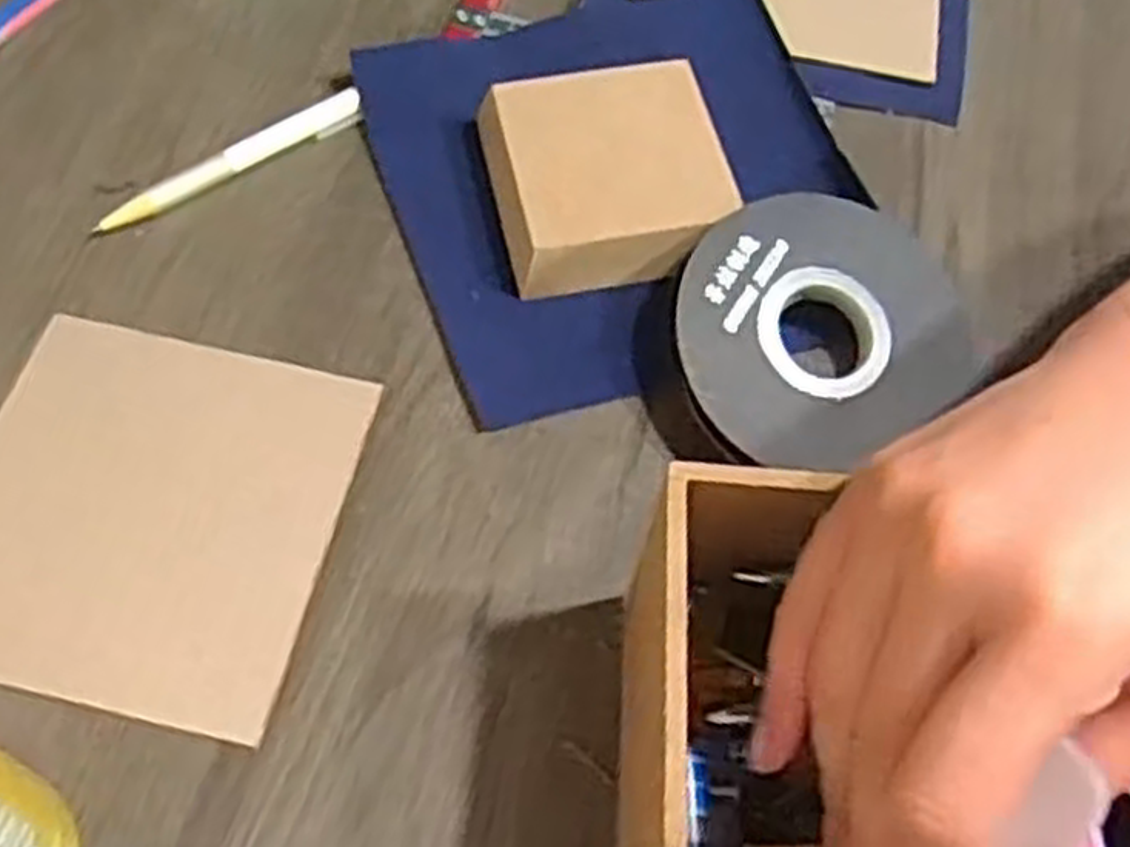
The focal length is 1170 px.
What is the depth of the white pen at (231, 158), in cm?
46.2
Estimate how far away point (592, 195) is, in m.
0.439
